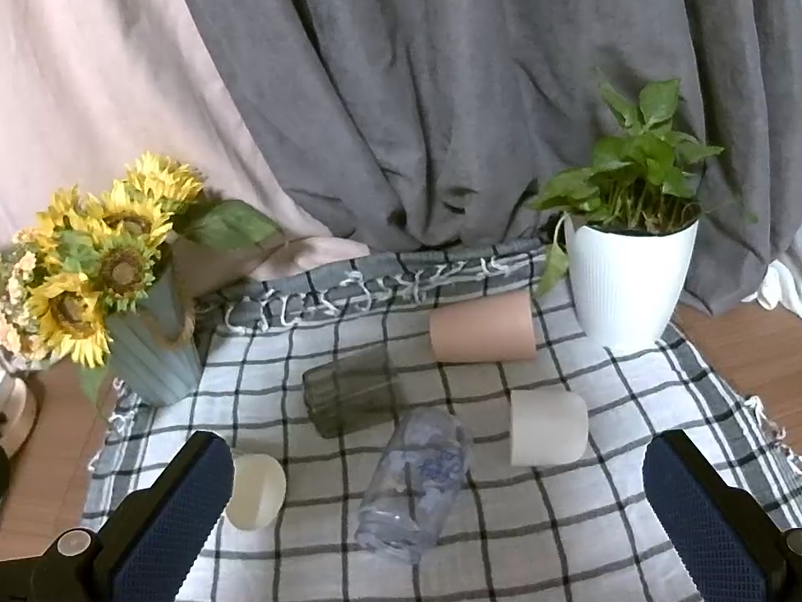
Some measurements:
If the white potted plant stays put and the pink cup at (482, 329) is nudged sideways toward it, is the pink cup at (482, 329) nudged left or right?
a: left
b: right
b
A caption banner slides in from one edge of the photo. From which edge, bottom or top, must it come to cover the pink cup at (482, 329) before the white cup at (547, 427)?
a: bottom
b: top
b
To centre the white potted plant in the photo, should the camera be panned right or left?
a: right
b: left
a
What sign is the white cup at (547, 427)'s horizontal offset from centre if leftward counts as positive, negative or positive?
a: positive
b: negative
b
Which has less clearance from the photo's top edge, the white potted plant or the white cup at (547, 427)?
a: the white cup
b: the white potted plant
b
